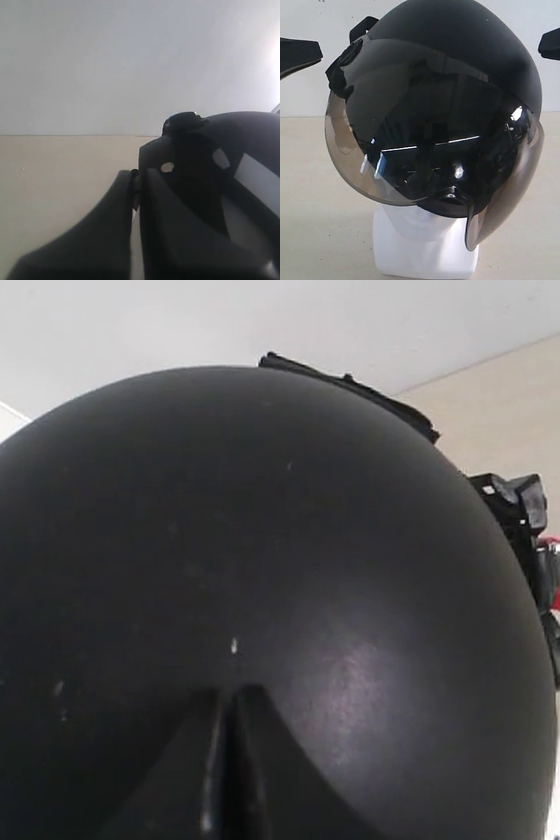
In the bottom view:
- the spot at x=98, y=592 depth (from camera): 0.109 m
- the spot at x=399, y=340 depth (from camera): 0.679 m
- the spot at x=117, y=362 depth (from camera): 0.785 m
- the spot at x=361, y=829 depth (from camera): 0.076 m
- the spot at x=259, y=280 depth (from camera): 0.629 m
- the spot at x=256, y=687 depth (from camera): 0.112 m
- viewer distance to the spot at x=10, y=347: 0.794 m
